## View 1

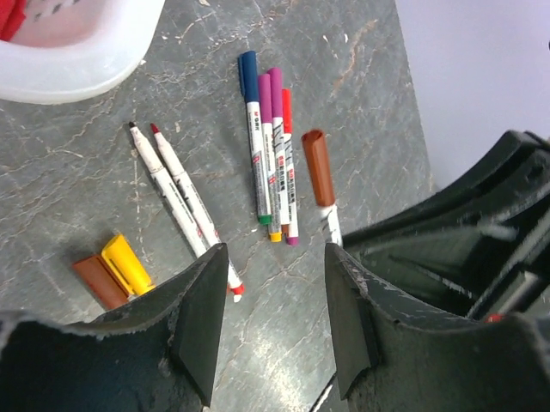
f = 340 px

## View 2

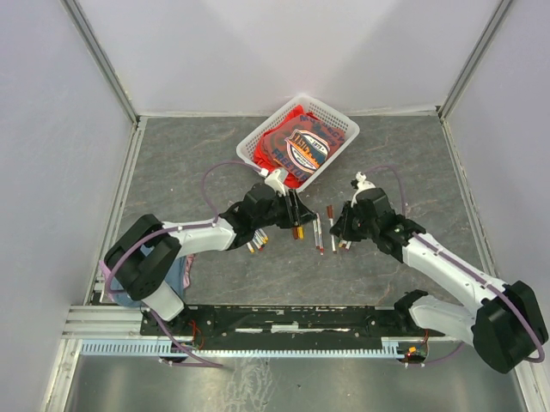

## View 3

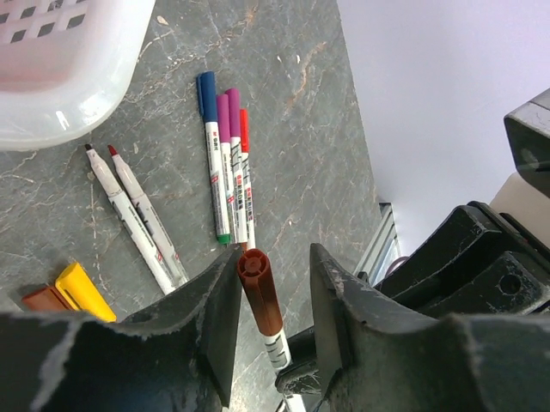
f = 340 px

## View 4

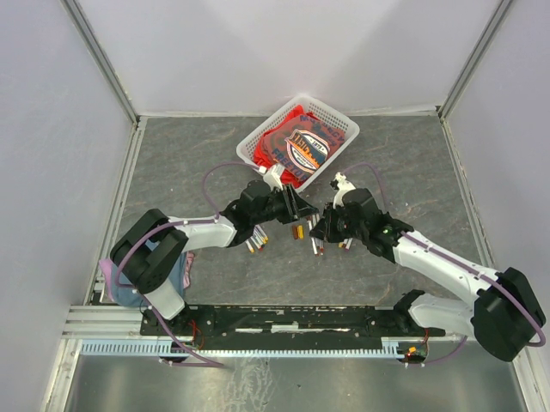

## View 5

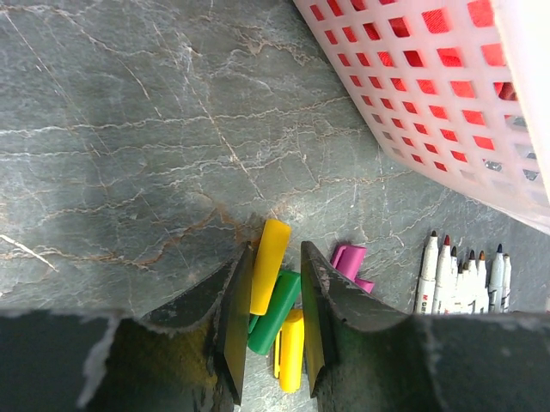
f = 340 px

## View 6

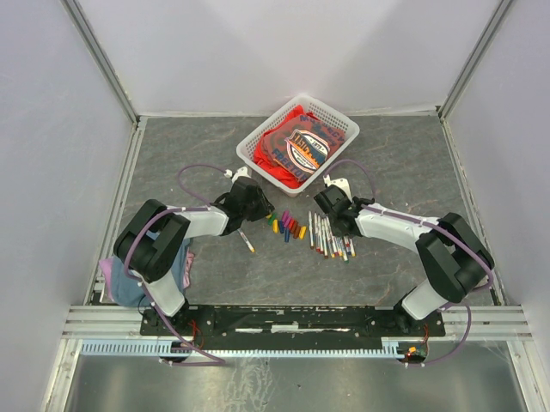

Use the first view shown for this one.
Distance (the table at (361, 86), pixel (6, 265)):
39.3 cm
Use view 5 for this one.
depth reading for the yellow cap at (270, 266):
14.7 cm
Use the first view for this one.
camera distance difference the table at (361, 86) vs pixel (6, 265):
26.2 cm
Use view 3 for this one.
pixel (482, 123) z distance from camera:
54.6 cm
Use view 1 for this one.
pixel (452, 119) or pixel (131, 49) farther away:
pixel (452, 119)
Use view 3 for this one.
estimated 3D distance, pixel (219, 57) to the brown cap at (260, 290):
24.2 cm
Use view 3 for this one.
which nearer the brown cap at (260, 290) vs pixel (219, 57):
the brown cap at (260, 290)
